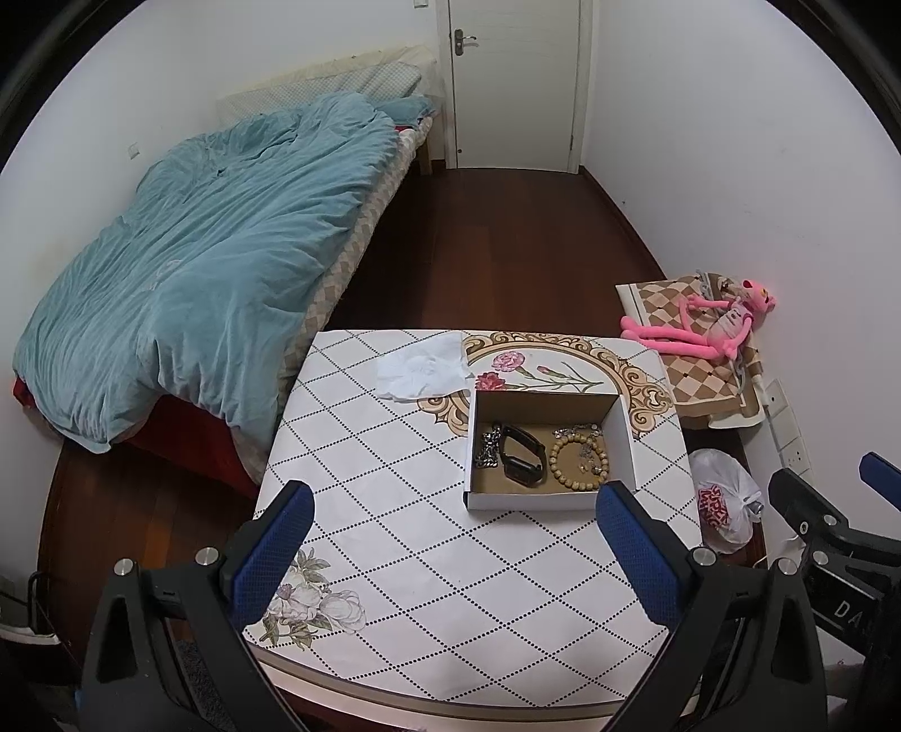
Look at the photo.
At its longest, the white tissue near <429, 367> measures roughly twelve centimetres.
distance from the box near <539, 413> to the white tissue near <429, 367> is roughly sixteen centimetres
